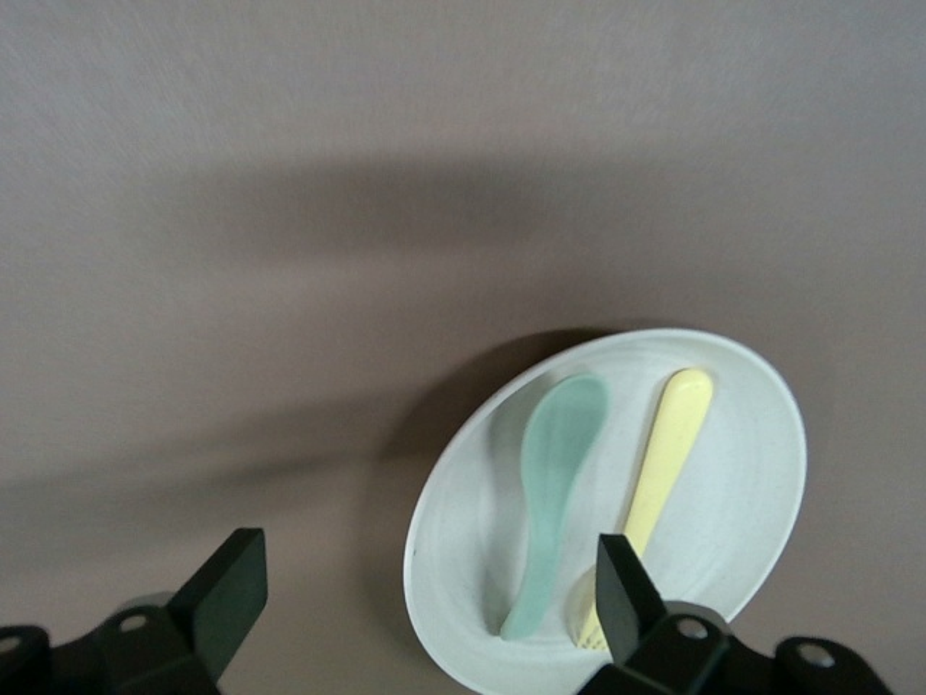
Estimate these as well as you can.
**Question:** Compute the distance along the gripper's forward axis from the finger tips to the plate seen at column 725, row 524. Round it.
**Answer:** ~13 cm

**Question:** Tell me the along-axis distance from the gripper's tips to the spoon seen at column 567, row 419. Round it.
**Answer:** ~7 cm

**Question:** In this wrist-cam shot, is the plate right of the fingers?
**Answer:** Yes

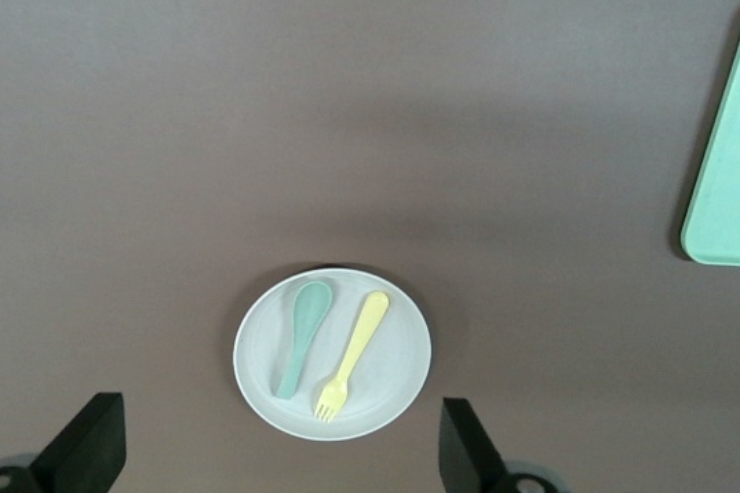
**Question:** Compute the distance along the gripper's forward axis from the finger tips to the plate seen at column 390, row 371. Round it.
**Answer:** ~39 cm

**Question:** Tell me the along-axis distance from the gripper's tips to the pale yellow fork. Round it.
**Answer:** ~39 cm

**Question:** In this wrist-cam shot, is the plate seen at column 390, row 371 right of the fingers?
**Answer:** Yes

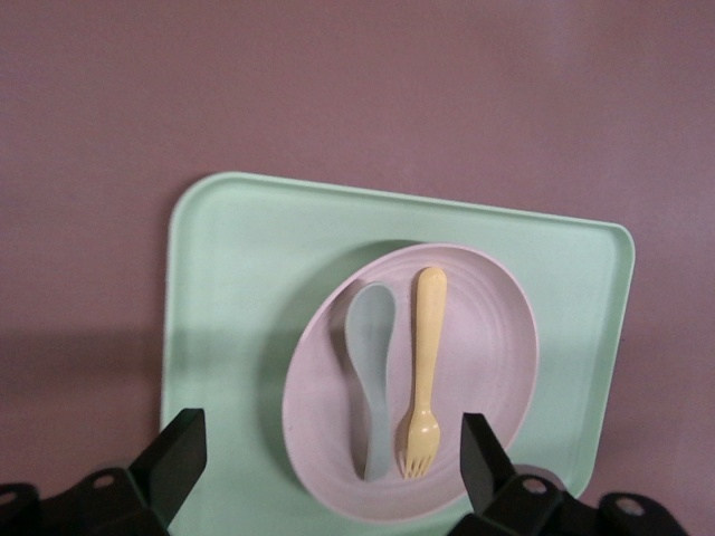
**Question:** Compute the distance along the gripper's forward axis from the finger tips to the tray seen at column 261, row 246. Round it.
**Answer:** ~9 cm

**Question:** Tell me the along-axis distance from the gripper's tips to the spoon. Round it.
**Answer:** ~10 cm

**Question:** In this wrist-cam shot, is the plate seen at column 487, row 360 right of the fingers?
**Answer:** Yes

